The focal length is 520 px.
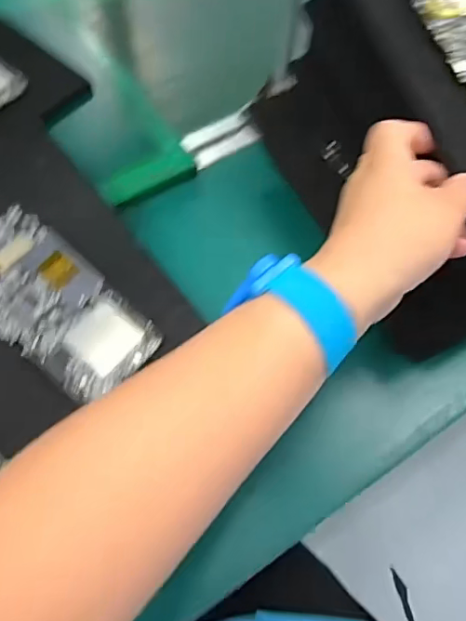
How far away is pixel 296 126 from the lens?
452mm

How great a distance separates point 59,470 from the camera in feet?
0.656

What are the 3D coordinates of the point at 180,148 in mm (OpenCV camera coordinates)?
(-48, -151, 476)

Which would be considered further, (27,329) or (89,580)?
(27,329)

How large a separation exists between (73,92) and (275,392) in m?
0.398

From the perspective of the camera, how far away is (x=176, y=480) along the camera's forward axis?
0.710ft

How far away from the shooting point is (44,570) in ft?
0.609

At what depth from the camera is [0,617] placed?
0.175 m

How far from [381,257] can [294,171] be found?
23.1cm

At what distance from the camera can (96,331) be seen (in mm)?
371

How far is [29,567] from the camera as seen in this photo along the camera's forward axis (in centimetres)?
18.4

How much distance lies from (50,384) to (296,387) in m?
0.192

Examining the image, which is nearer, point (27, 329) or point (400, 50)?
point (400, 50)

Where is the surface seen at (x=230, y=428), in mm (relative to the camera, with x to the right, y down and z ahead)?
(-1, 49, 225)

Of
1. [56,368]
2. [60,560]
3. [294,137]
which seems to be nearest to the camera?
[60,560]

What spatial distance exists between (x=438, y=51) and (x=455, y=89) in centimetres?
2.9

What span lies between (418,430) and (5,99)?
45.5 centimetres

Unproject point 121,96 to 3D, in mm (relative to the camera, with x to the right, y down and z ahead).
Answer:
(-109, -209, 494)

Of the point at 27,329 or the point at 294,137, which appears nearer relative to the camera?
the point at 27,329

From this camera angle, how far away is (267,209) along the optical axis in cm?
47.8

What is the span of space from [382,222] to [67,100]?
0.358 m

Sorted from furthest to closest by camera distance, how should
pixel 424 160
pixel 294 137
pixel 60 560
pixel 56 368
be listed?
pixel 294 137 → pixel 56 368 → pixel 424 160 → pixel 60 560

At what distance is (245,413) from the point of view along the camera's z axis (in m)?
0.228
